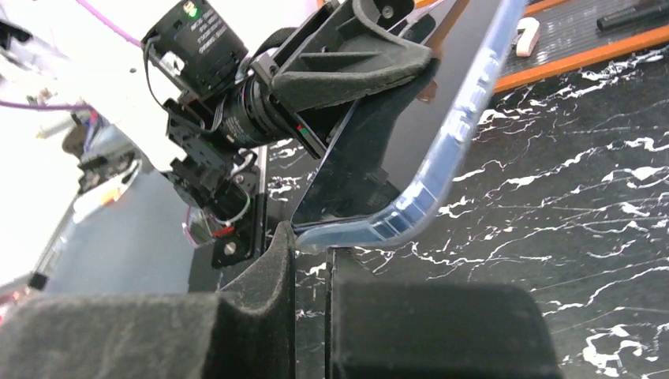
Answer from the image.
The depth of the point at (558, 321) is 0.295 meters.
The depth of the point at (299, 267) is 0.096 meters.
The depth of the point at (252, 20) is 0.618 meters.
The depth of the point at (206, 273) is 0.507 meters.
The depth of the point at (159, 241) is 0.608 meters.
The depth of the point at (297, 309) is 0.084 meters.
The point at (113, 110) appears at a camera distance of 0.392 meters.
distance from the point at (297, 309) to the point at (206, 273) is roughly 0.470 meters
